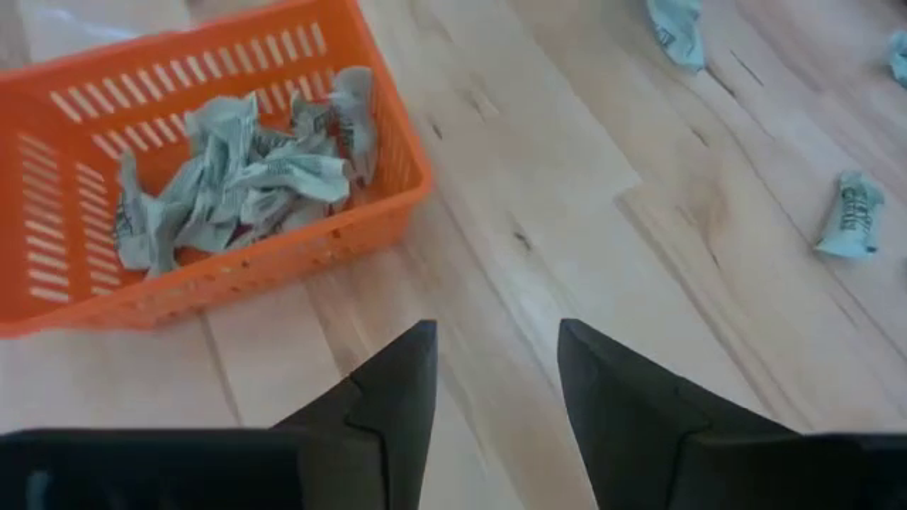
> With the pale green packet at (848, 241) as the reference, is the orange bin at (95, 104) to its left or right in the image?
left
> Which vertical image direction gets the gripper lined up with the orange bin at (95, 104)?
up
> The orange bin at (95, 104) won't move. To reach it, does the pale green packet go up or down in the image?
up
